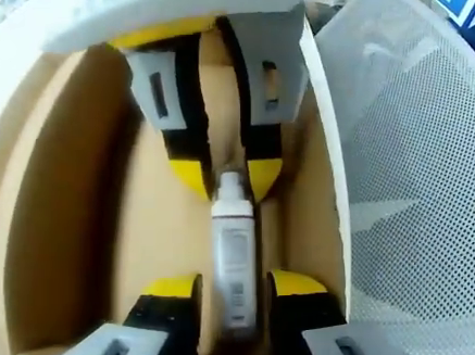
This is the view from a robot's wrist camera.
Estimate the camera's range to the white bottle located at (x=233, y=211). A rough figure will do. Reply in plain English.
Estimated at 14 cm.

